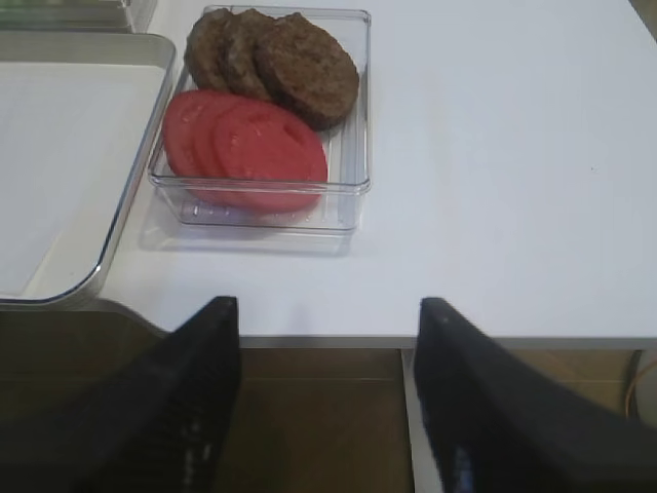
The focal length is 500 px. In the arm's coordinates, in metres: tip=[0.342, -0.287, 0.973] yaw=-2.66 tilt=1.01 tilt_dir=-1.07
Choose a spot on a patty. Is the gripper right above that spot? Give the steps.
Patty: at (306, 71)
Going straight down, the gripper lands at: (335, 467)
Gap right in the image ≈ -0.020 m
Gap up in the image ≈ 0.247 m
Image right, in the arm's axes = (cos(yaw), sin(yaw)) = (cos(-2.66), sin(-2.66)) = (-0.886, -0.463)
Image up, in the arm's axes = (-sin(yaw), cos(yaw)) = (0.463, -0.886)
Move = gap right * image right + gap up * image up = -0.020 * (-0.886, -0.463) + 0.247 * (0.463, -0.886) = (0.132, -0.210) m
Target = tip + move = (0.342, -0.287) + (0.132, -0.210) = (0.474, -0.497) m
Distance to move = sqrt(0.132^2 + (-0.210)^2) = 0.248 m
Lined up (within 0.02 m)? 0.248 >= 0.02, so no
